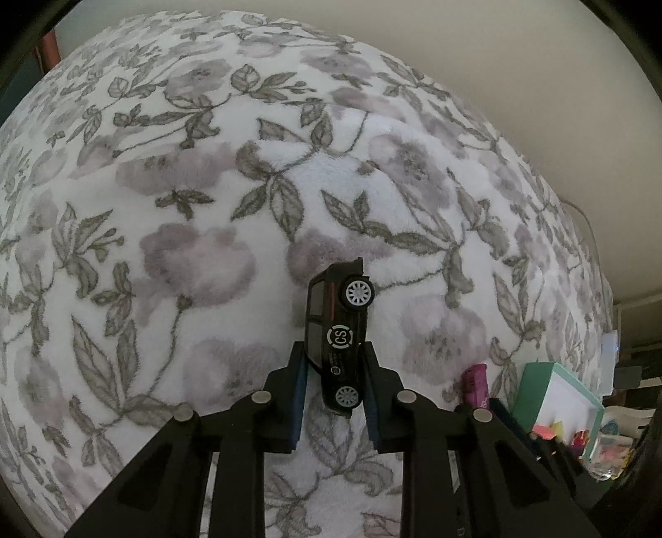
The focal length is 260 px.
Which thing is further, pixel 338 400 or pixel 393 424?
pixel 338 400

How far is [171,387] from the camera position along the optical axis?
10.4 centimetres

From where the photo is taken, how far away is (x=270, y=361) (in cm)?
12.0

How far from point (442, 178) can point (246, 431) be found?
0.20 metres

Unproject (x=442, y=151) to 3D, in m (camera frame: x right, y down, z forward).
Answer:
(0.097, -0.114, 0.181)

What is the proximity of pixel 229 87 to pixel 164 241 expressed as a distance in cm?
14.0

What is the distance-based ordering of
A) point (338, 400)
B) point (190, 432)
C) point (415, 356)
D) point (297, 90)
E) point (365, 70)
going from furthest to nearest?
point (365, 70)
point (297, 90)
point (415, 356)
point (338, 400)
point (190, 432)

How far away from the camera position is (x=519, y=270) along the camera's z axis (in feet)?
0.58

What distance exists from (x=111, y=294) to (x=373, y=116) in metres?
0.22

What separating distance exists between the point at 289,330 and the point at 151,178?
12.3cm

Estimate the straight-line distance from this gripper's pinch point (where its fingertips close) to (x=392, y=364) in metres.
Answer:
0.04

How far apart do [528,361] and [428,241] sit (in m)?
0.15

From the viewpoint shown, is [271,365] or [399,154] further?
[399,154]

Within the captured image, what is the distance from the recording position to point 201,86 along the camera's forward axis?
0.14 meters

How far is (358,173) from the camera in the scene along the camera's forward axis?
15.1 centimetres

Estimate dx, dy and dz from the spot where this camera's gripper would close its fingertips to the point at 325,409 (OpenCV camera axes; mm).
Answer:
(-2, 30, -8)

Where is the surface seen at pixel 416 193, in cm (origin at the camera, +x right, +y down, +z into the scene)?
(6.1, -6.4, 16.2)

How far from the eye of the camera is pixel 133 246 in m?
0.11

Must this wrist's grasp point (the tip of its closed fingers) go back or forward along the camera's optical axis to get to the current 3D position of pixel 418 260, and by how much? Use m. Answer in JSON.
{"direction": "forward", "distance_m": 0.022}

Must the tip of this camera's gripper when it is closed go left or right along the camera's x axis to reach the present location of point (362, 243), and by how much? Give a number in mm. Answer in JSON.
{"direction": "right", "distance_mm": 19}

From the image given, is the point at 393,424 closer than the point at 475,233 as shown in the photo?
Yes

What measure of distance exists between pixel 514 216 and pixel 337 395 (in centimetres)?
22.9

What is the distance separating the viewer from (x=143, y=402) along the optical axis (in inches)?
3.83

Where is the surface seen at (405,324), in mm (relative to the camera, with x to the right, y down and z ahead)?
(44, 23, 142)

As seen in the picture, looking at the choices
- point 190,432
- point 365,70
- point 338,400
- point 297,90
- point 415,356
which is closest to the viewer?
point 190,432

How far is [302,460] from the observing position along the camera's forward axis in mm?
113

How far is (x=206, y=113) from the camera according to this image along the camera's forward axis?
13.9 centimetres
